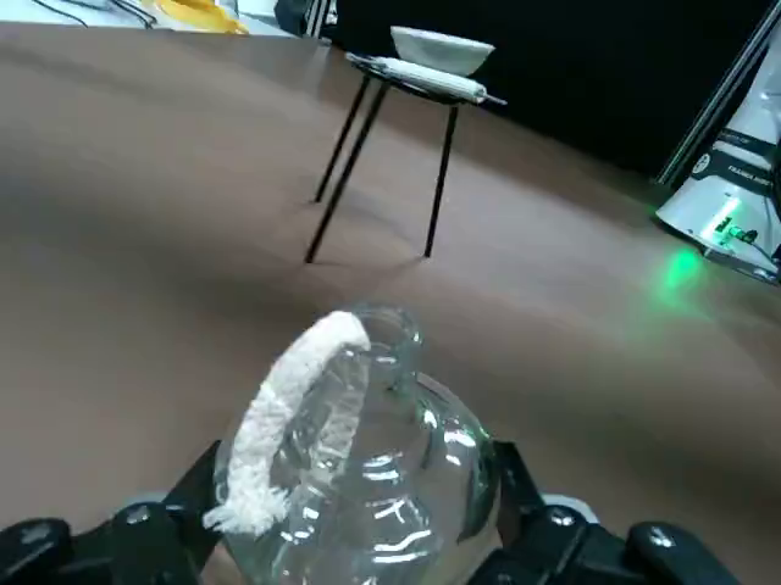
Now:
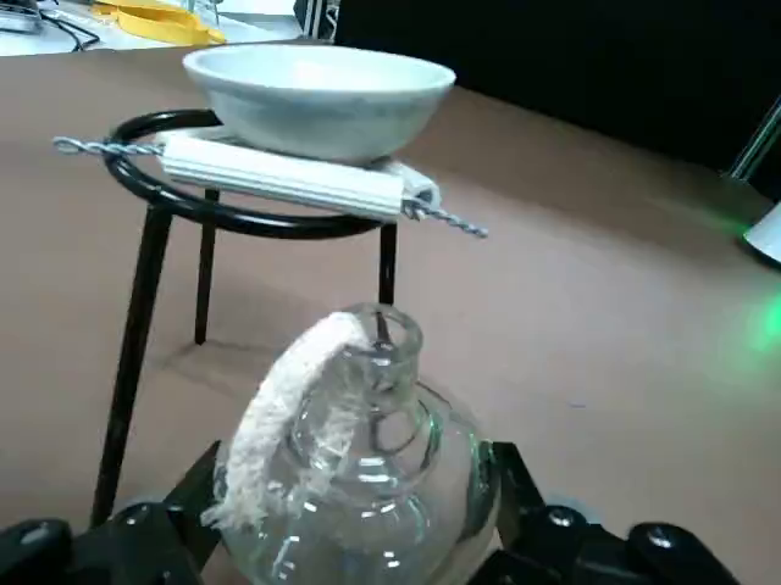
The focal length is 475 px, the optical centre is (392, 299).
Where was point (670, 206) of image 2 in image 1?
[604, 190]
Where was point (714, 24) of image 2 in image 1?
[646, 57]
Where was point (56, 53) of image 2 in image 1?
[131, 27]
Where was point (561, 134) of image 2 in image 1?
[524, 135]
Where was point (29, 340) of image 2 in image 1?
[227, 183]
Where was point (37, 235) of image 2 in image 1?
[199, 137]
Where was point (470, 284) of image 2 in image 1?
[463, 204]
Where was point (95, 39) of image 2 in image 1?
[154, 20]
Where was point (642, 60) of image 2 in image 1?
[591, 80]
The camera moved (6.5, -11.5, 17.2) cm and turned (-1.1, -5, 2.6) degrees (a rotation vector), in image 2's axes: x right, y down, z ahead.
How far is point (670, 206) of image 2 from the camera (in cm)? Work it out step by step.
Same point in image 1: (604, 190)
Lens distortion: small
With the camera's turn undone = (604, 190) rotated by (1.1, 5, -2.6) degrees = (651, 164)
Parallax in y = 164 - 206 = -42 px
Pixels from centre = 164 - 299 = -135 px
Depth = (focal length * move down - pixels from centre * move ahead) / parallax = (475 * (-11.5) - (-135) * 17.2) / (-42) = (-5462.5 - (-2322)) / (-42) = -3140.5 / (-42) = 74.8 cm
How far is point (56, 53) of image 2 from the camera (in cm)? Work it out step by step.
Same point in image 1: (131, 27)
Lens distortion: small
With the camera's turn undone = (131, 27) rotated by (1.1, 5, -2.6) degrees = (169, 38)
Parallax in x = 169 - 56 = 113 px
Pixels from centre = 169 - 392 = -223 px
Depth = (focal length * move right - pixels from centre * move ahead) / parallax = (475 * 6.5 - (-223) * 17.2) / 113 = (3087.5 - (-3835.6)) / 113 = 6923.1 / 113 = 61.3 cm
